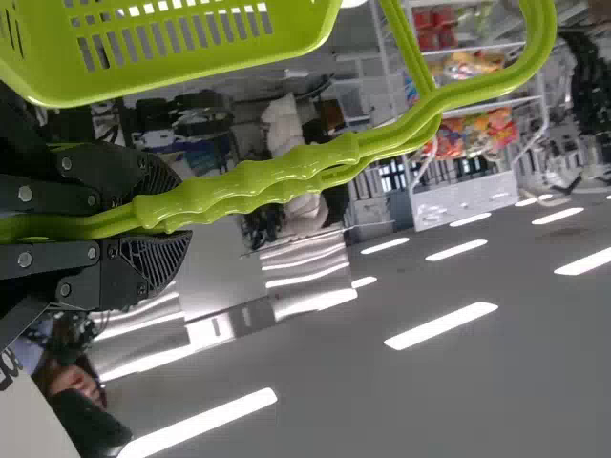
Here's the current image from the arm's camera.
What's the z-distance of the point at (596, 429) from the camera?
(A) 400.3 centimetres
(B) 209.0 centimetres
B
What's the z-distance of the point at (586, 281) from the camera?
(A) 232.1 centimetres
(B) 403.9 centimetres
B
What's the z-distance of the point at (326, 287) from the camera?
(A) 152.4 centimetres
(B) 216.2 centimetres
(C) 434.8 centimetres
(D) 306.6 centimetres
C
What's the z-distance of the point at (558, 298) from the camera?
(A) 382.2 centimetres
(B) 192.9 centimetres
A
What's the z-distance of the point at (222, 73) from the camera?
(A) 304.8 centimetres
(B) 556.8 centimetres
A
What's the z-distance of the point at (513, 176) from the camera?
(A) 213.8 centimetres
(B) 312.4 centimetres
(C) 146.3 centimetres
A
